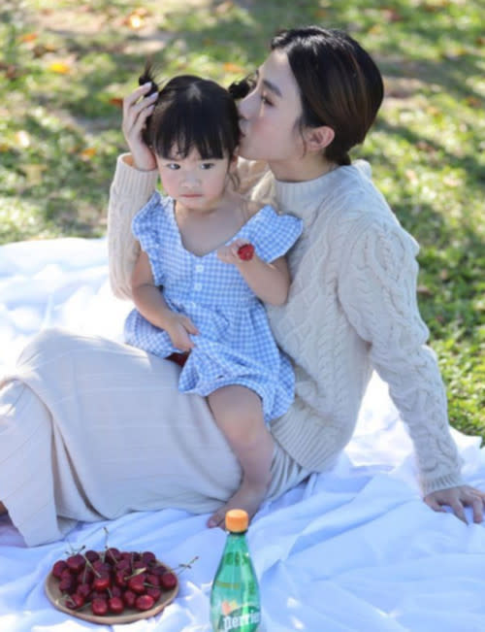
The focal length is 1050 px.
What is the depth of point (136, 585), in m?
2.895
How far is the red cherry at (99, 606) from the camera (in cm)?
283.6
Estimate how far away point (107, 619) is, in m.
2.877
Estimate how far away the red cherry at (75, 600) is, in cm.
287.5
